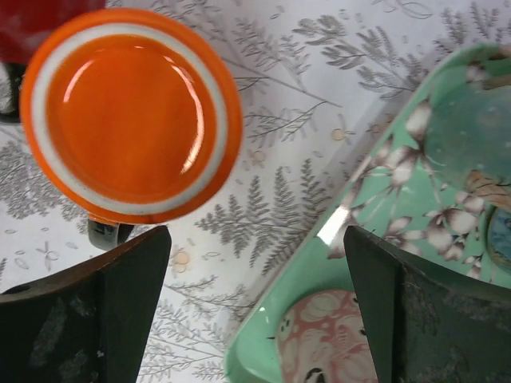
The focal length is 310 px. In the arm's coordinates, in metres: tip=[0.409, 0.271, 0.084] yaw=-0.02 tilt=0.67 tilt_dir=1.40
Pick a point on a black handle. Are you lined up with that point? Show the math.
Black handle: at (14, 69)
Where the gripper would land, going straight down: (244, 202)
Offset right in the picture ≈ -0.126 m
Offset up in the picture ≈ 0.083 m
Picture right, in the arm's axes = (cos(yaw), sin(yaw)) = (cos(-0.02), sin(-0.02)) = (1.000, -0.020)
Picture up, in the arm's axes = (-sin(yaw), cos(yaw)) = (0.020, 1.000)
Move = offset right * picture right + offset up * picture up = -0.126 * (1.000, -0.020) + 0.083 * (0.020, 1.000) = (-0.124, 0.086) m
New position = tip + move = (0.409, 0.271) + (-0.124, 0.086) = (0.285, 0.357) m
Length of the move = sqrt((-0.124)^2 + 0.086^2) = 0.151 m
Lined up (within 0.02 m)? 0.151 >= 0.02, so no
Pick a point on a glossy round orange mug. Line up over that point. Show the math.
Glossy round orange mug: at (132, 117)
Where the gripper would land, going straight down: (244, 202)
Offset right in the picture ≈ -0.048 m
Offset up in the picture ≈ 0.054 m
Picture right, in the arm's axes = (cos(yaw), sin(yaw)) = (cos(-0.02), sin(-0.02)) = (1.000, -0.020)
Picture up, in the arm's axes = (-sin(yaw), cos(yaw)) = (0.020, 1.000)
Move = offset right * picture right + offset up * picture up = -0.048 * (1.000, -0.020) + 0.054 * (0.020, 1.000) = (-0.047, 0.055) m
New position = tip + move = (0.409, 0.271) + (-0.047, 0.055) = (0.362, 0.326) m
Length of the move = sqrt((-0.047)^2 + 0.055^2) = 0.072 m
Lined up before the move (within 0.02 m)? 0.072 >= 0.02, so no
